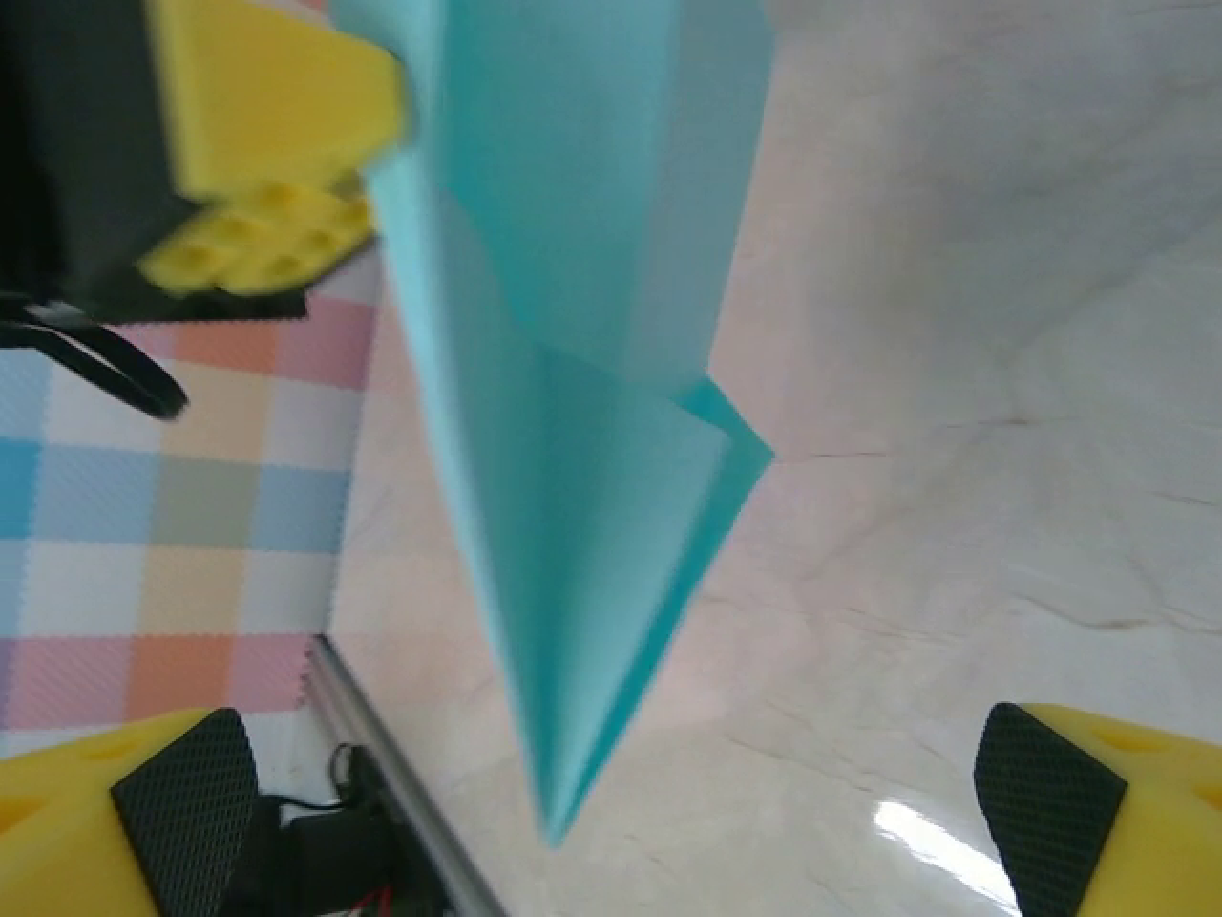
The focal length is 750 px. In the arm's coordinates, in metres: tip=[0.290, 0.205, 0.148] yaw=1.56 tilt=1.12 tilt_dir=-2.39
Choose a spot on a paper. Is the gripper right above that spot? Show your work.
Paper: at (562, 195)
Spot straight below the gripper: (1115, 698)
Error right in the picture ~ -0.023 m
Error up in the picture ~ 0.093 m
Picture right, in the arm's axes = (cos(yaw), sin(yaw)) = (cos(1.56), sin(1.56)) = (0.011, 1.000)
Picture up, in the arm's axes = (-sin(yaw), cos(yaw)) = (-1.000, 0.011)
Move = error right * picture right + error up * picture up = -0.023 * (0.011, 1.000) + 0.093 * (-1.000, 0.011) = (-0.093, -0.022) m
Target = tip + move = (0.290, 0.205) + (-0.093, -0.022) = (0.197, 0.183) m
Length of the move = sqrt((-0.093)**2 + (-0.022)**2) = 0.096 m
Lined up (within 0.02 m)? 0.096 >= 0.02, so no
